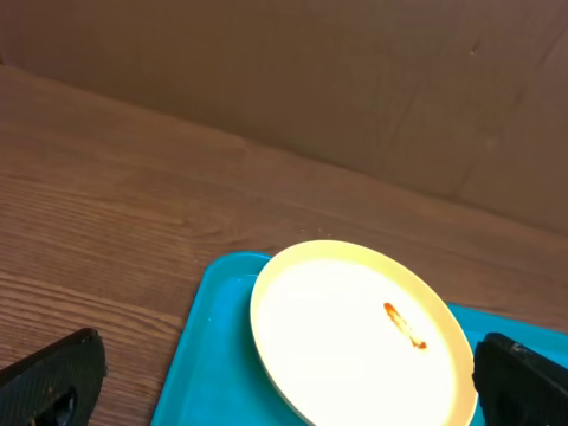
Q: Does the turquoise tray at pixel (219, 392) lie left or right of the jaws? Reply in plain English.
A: In this image, the turquoise tray sits on the gripper's left.
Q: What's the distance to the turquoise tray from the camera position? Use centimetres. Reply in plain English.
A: The camera's distance to the turquoise tray comes out to 25.2 centimetres.
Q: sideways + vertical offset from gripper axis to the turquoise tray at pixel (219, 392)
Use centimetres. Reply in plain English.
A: To line the gripper up with the turquoise tray at pixel (219, 392) in its own frame, it should move 4.6 centimetres to the left and 14.4 centimetres down.
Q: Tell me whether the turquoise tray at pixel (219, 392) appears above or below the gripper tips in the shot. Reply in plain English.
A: The turquoise tray at pixel (219, 392) appears below the gripper tips in the shot.
